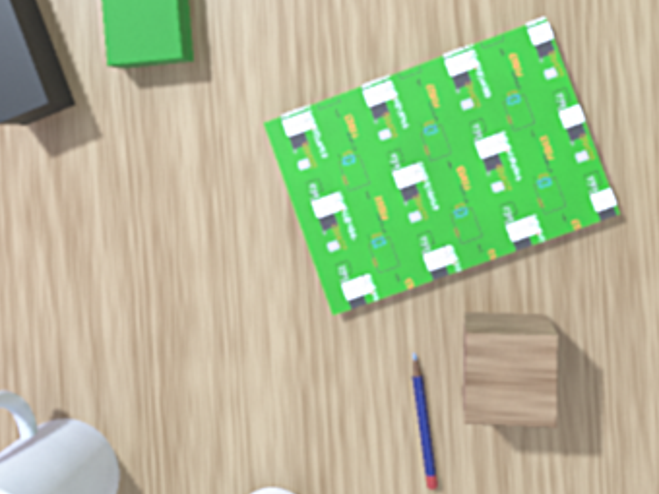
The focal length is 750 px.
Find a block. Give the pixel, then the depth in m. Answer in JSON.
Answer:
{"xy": [510, 369], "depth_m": 0.435}

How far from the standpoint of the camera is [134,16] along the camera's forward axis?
0.467 meters

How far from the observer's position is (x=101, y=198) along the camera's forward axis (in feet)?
1.682

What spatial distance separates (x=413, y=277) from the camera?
47.9 centimetres

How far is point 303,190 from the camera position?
1.578 feet

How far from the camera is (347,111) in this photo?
46.9 centimetres

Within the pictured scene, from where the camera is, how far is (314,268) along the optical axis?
0.497 metres
